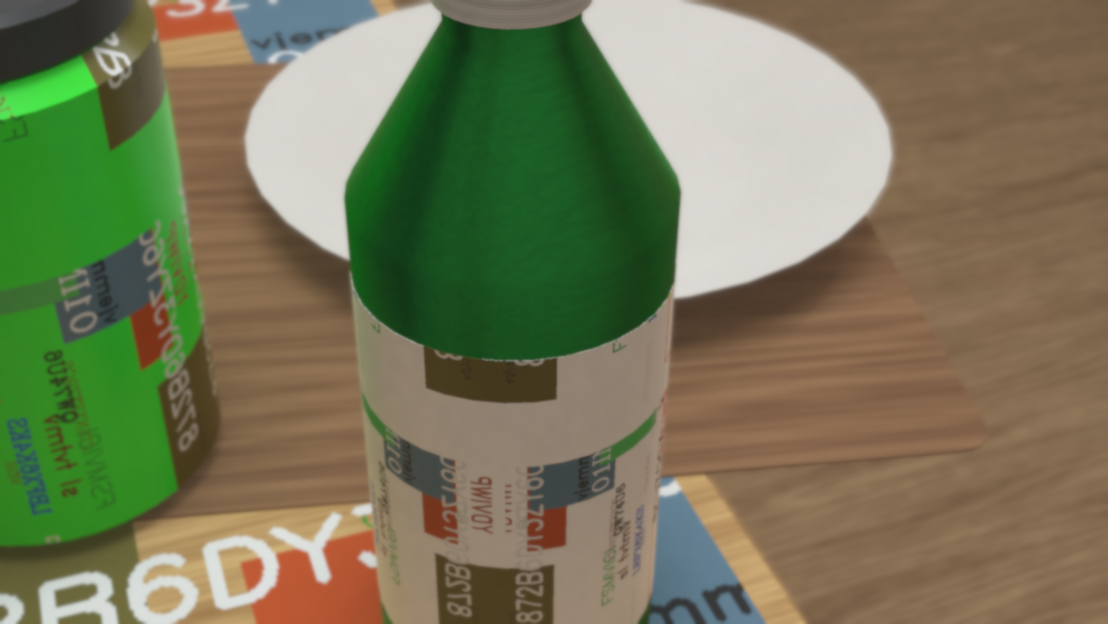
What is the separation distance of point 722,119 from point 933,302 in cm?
112.6

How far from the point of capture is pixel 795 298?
1.518ft

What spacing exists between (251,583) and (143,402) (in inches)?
2.10

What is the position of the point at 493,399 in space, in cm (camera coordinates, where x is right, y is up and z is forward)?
(-1.2, -1.7, 27.0)

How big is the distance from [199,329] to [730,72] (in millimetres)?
271

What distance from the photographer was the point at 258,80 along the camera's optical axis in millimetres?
583

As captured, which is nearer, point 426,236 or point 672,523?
point 426,236

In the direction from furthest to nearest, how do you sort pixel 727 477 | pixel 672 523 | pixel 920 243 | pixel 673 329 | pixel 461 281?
pixel 920 243, pixel 727 477, pixel 673 329, pixel 672 523, pixel 461 281

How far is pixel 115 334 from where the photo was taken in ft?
1.112

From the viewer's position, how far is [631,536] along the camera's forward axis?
30.9 centimetres

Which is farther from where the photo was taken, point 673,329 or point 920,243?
point 920,243

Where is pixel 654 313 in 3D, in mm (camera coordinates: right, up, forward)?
(20, 0, 277)

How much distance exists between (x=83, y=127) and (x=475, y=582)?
0.131 meters

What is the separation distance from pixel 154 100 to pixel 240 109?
0.775ft

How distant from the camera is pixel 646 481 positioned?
1.001 ft

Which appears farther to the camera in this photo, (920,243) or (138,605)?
(920,243)

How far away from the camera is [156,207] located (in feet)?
1.110

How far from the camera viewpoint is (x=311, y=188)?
484mm

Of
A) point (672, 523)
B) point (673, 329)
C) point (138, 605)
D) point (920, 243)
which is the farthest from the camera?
point (920, 243)

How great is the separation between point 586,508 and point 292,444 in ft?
0.449

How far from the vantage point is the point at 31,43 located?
29.5 cm

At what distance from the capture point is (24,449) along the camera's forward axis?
34.3 cm

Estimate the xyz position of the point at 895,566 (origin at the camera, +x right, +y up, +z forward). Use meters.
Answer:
(0.310, -0.231, 1.280)
